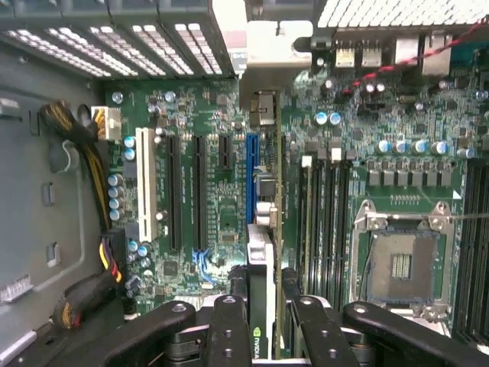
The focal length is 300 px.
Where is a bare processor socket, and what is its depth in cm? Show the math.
Pixel: (401, 260)
Edges: (350, 251), (451, 262)
Size in pixels = √((451 − 350)² + (262 − 251)²) = 102 px
Actual size ≈ 7.8 cm
Distance = focal length × actual size / size in pixels = 300 × 7.8 / 102 = 22.9 cm
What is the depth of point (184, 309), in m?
0.10
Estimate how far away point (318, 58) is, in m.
0.21
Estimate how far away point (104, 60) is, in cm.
18.0
